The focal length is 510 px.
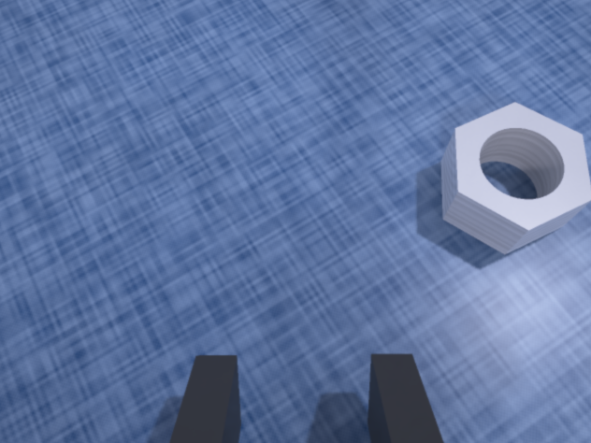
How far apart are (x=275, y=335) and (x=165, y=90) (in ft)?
0.339

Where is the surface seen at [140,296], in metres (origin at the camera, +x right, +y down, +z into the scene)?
(-0.049, 0.024, 0.162)

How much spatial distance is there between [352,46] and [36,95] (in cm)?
12.4

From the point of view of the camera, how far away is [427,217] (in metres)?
0.169

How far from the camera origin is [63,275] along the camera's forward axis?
0.546 feet

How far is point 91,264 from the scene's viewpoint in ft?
0.550

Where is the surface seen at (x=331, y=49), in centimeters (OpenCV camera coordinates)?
(1.4, -6.8, 20.0)

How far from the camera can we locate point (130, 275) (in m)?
0.165

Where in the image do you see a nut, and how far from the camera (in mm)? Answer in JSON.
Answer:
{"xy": [526, 151], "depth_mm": 166}

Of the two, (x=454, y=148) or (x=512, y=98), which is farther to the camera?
(x=512, y=98)

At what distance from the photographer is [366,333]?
0.155 m

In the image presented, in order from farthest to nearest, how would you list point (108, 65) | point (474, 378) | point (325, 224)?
point (108, 65)
point (325, 224)
point (474, 378)

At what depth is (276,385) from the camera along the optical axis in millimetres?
150

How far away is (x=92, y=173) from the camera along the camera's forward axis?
182 millimetres

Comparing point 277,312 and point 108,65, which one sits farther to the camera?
point 108,65

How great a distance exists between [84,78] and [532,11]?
0.179 metres

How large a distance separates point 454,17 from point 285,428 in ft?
0.546

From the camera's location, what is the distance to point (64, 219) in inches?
6.88
